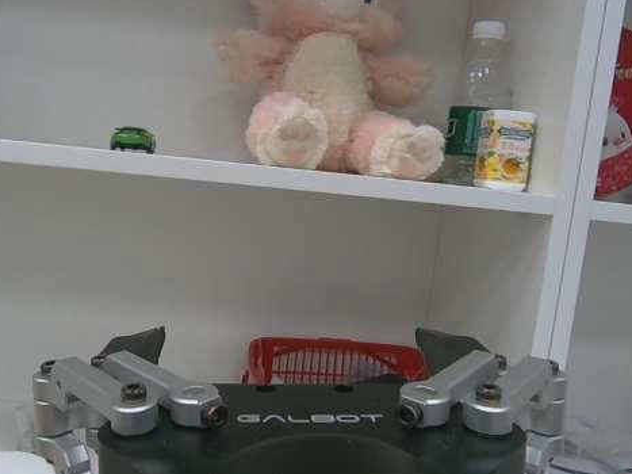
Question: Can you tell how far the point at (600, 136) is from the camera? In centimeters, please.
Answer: 51.0cm

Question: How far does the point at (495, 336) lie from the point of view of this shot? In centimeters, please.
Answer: 59.5cm

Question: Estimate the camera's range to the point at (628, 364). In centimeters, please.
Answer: 84.1cm

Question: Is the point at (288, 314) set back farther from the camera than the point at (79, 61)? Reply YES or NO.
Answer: YES

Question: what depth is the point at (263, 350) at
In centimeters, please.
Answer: 70.4cm

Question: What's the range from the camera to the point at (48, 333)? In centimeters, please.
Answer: 67.1cm

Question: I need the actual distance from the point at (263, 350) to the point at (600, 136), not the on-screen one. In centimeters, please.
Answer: 45.6cm

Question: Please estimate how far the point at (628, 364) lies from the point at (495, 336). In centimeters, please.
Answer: 37.7cm

